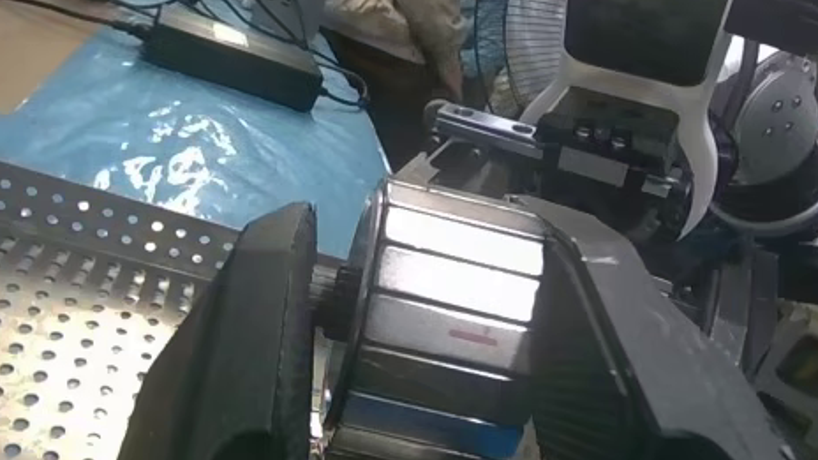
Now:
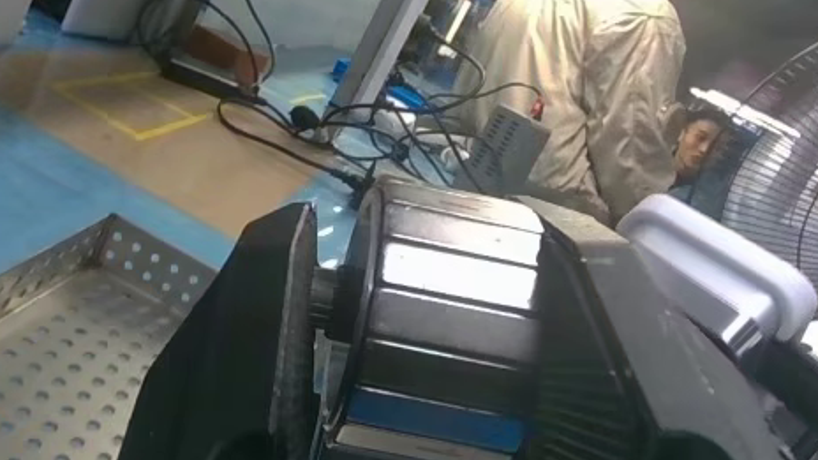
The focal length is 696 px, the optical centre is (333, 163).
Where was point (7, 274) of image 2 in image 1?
out of view
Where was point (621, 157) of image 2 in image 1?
out of view
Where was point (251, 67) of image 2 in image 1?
out of view
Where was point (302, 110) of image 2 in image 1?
out of view
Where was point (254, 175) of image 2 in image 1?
[21, 40]
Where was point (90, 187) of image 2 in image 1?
out of view
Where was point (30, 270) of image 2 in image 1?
out of view
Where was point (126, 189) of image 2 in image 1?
out of view
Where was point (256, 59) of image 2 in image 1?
out of view
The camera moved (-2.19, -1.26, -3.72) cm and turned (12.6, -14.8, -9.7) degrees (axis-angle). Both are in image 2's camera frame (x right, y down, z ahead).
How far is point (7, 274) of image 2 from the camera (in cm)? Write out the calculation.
Same point in image 1: out of view, so can't triangulate
Estimated depth ≈ 36.2 cm
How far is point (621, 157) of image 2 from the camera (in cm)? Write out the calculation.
Same point in image 1: out of view, so can't triangulate
Estimated depth ≈ 140.6 cm
